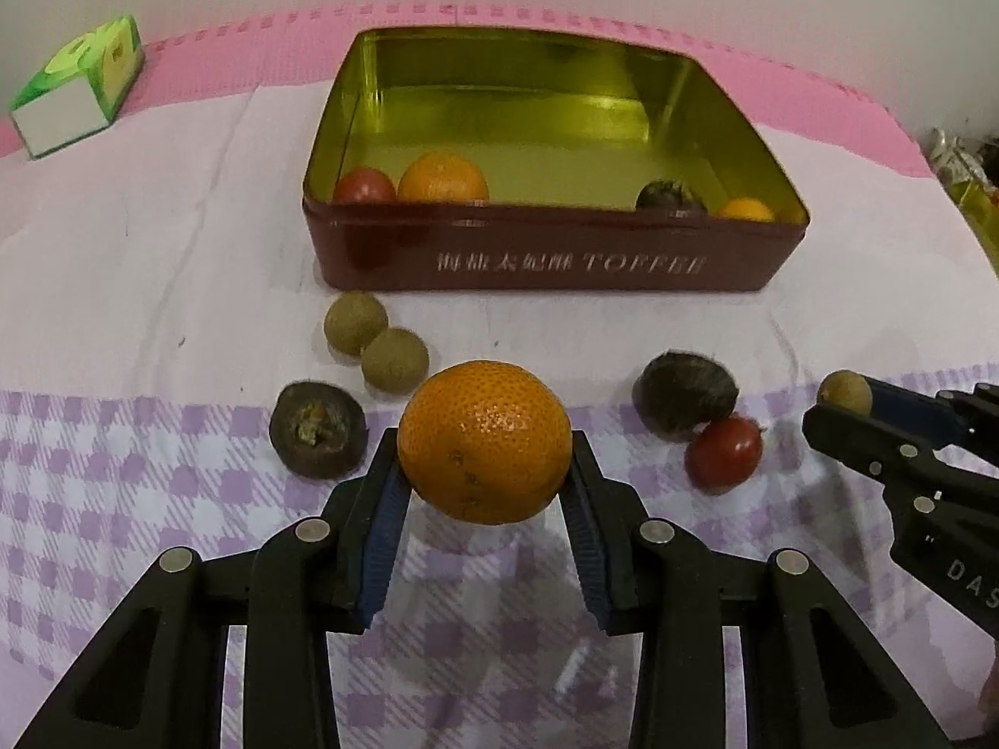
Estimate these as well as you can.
Prompt: If a depth cutoff kept only the closer of the small orange seen at column 486, row 437 and the dark wrinkled fruit seen at column 317, row 424, would the small orange seen at column 486, row 437 be kept?
1. no
2. yes
Response: 2.

Prompt: Turning the photo upside down by flipping it top to bottom, on which side would the red fruit seen at column 727, row 451 appear, left or right?
1. right
2. left
Response: 1.

Prompt: If the hand sits mid-frame, which side of it, right or left, has less room to spare because of the dark wrinkled fruit seen at column 317, row 424?
1. left
2. right
Response: 1.

Prompt: Cutting a strip off one side of this photo to lose the red fruit seen at column 727, row 451 but keep the dark wrinkled fruit seen at column 317, row 424, which side should I cut, right or left?
1. right
2. left
Response: 1.

Prompt: Would the small orange seen at column 486, row 437 need a longer hook than the dark wrinkled fruit seen at column 317, row 424 to pull it in to the camera?
1. yes
2. no
Response: 2.

